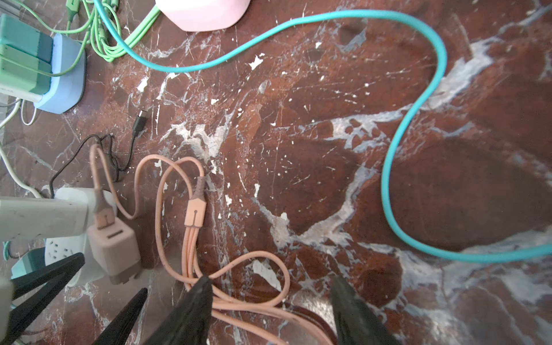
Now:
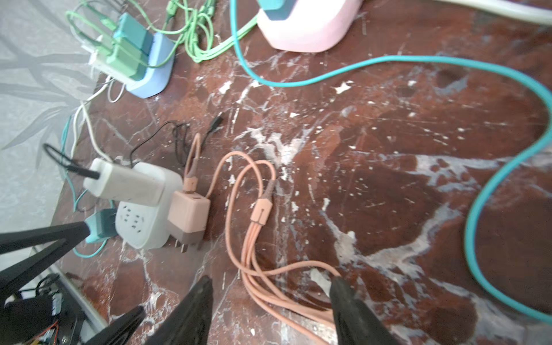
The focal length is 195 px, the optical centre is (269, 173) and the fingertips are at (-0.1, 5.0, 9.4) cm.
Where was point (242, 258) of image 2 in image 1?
[183, 269]
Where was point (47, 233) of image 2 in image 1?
out of view
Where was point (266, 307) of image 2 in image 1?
[216, 313]
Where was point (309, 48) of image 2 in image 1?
[217, 24]
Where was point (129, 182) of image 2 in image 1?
[31, 216]
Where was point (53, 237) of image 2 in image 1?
out of view
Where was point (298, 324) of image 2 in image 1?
[249, 322]
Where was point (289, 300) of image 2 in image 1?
[235, 300]
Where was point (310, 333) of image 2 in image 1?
[261, 328]
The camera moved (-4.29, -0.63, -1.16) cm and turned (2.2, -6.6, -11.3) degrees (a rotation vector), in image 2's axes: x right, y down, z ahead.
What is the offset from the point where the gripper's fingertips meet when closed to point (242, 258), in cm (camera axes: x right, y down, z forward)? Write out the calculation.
Match in image 1: (183, 269)
Lens distortion: small
Corrected for the turn = (183, 269) rotated by (-2.2, 6.6, 11.3) degrees = (190, 257)
Disparity in x = 190 - 242 = -52 px
Pixels from centre = 190 - 269 = -79 px
Depth = (focal length * move right - pixels from centre * move ahead) / disparity = (195 * (-4.29) - (-79) * (-1.16)) / (-52) = (-836.55 - 91.64) / (-52) = -928.19 / (-52) = 17.8 cm
Right of the camera: about -2.4 cm
Down from the camera: about 7.3 cm
Offset = (right, down, depth) - fingertips = (-2.4, 7.3, 17.8) - (-0.1, 5.0, 9.4) = (-2.3, 2.3, 8.4) cm
Would closing now pinch that exact spot? no
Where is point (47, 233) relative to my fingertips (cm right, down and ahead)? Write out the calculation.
Match in image 1: out of view, so can't triangulate
Estimated depth: about 13.9 cm
Right of the camera: about -15.9 cm
Down from the camera: about 4.0 cm
Offset = (right, down, depth) - fingertips = (-15.9, 4.0, 13.9) - (-0.1, 5.0, 9.4) = (-15.8, -1.0, 4.5) cm
Would closing now pinch that exact spot? no
